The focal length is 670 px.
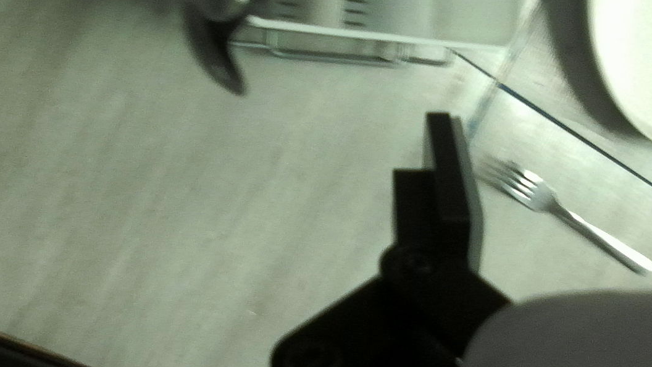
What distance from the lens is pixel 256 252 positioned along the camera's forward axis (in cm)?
45.8

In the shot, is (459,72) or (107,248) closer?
(107,248)

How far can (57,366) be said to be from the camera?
43.3 cm

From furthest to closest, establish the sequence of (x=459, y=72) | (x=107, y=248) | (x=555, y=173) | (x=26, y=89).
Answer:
(x=555, y=173) > (x=459, y=72) > (x=107, y=248) > (x=26, y=89)

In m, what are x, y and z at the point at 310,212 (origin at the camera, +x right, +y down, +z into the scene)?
(-0.010, 0.019, 0.462)

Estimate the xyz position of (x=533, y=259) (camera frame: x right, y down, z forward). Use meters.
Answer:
(0.165, 0.060, 0.521)

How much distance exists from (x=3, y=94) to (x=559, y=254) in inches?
16.12

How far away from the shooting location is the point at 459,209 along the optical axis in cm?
11.1

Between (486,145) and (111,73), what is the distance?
264 mm

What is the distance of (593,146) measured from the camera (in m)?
0.52

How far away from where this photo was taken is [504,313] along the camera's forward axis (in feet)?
0.27

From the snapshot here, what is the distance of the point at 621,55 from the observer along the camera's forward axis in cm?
50.1

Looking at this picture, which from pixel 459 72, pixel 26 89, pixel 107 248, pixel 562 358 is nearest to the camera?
pixel 562 358

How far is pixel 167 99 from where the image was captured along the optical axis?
420 mm

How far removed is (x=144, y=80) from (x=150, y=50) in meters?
0.02

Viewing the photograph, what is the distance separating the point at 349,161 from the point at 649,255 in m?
0.29

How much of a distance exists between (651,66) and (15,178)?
0.46m

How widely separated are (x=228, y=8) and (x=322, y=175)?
0.13 m

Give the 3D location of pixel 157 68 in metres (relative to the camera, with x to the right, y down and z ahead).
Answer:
(-0.103, -0.071, 0.414)

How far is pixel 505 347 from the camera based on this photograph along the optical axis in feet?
0.25

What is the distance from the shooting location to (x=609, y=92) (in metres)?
0.51

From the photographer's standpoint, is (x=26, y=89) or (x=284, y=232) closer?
(x=26, y=89)
